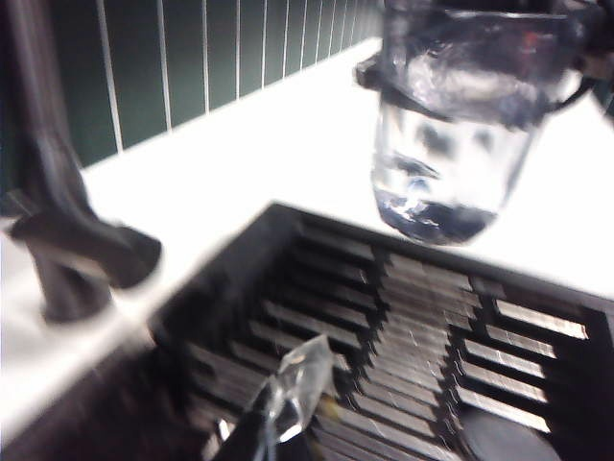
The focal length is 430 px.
Quick sanity check: is the faucet at (x=83, y=254) closer than 96 millimeters to the end effector tips? True or false? False.
